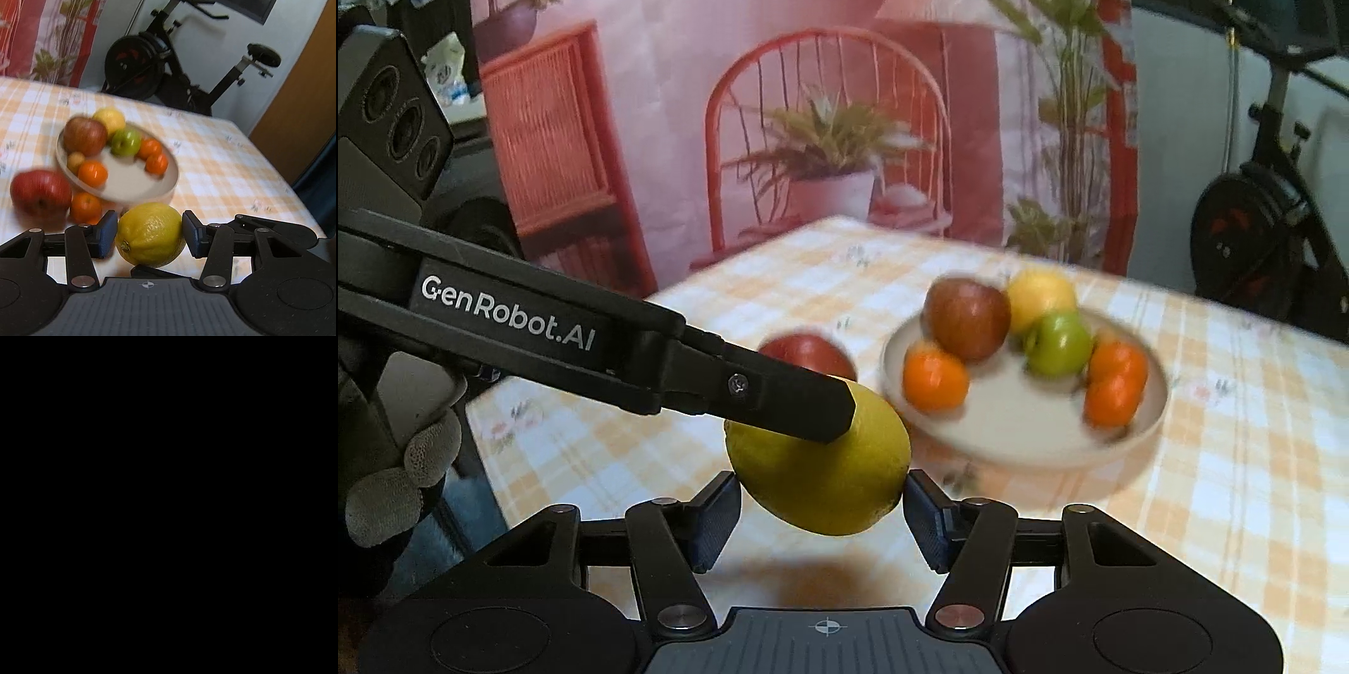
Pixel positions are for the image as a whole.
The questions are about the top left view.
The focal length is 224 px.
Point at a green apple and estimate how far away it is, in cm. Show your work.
Location: (126, 142)
Opposite edges: (111, 142), (140, 142)
Apparent size = 140 - 111 = 29 px
Actual size ≈ 4.6 cm
Distance from the camera = focal length · actual size / apparent size = 224 · 4.6 / 29 = 35.5 cm
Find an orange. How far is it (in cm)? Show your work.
Location: (86, 206)
Opposite edges: (70, 207), (103, 208)
Apparent size = √((103 - 70)² + (208 - 207)²) = 33 px
Actual size ≈ 3.8 cm
Distance from the camera = focal length · actual size / apparent size = 224 · 3.8 / 33 = 25.8 cm
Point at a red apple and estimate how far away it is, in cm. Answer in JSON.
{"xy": [84, 137], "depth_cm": 29.2}
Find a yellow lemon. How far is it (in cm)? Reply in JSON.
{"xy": [150, 234], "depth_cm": 14.1}
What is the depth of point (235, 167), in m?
0.496
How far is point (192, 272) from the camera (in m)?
0.253
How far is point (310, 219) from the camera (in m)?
0.451
